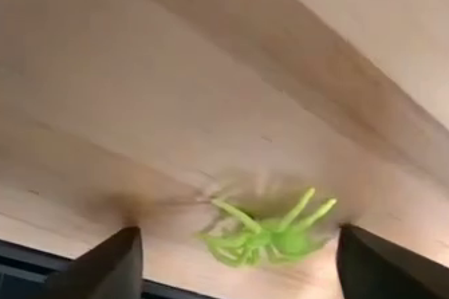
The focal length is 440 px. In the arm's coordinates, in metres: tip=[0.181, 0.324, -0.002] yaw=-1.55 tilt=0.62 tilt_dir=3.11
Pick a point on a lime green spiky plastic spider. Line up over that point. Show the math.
Lime green spiky plastic spider: at (267, 235)
Spot straight below the gripper: (247, 242)
Offset right in the picture ≈ 0.004 m
Offset up in the picture ≈ 0.005 m
Picture right, in the arm's axes = (cos(yaw), sin(yaw)) = (cos(-1.55), sin(-1.55)) = (0.021, -1.000)
Picture up, in the arm's axes = (-sin(yaw), cos(yaw)) = (1.000, 0.021)
Move = offset right · picture right + offset up · picture up = 0.004 · (0.021, -1.000) + 0.005 · (1.000, 0.021) = (0.005, -0.004) m
New position = tip + move = (0.181, 0.324) + (0.005, -0.004) = (0.186, 0.320) m
Distance to move = √(0.005² + (-0.004)²) = 0.006 m
Lined up before moving (within 0.02 m)? 0.006 < 0.02, so yes
